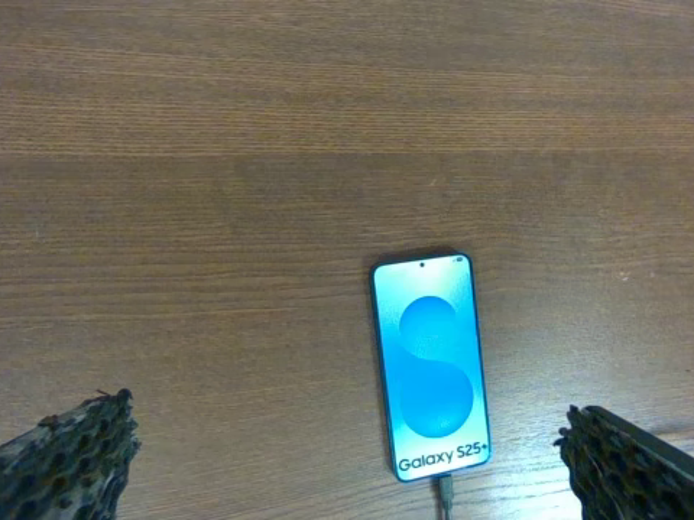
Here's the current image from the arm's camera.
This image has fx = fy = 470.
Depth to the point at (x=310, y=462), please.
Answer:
About 12.7in
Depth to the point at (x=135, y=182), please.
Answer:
About 11.8in
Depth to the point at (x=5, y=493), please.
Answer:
About 2.6in
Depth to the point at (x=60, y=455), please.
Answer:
About 3.0in
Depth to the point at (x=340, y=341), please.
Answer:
About 12.9in
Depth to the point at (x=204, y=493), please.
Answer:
About 12.1in
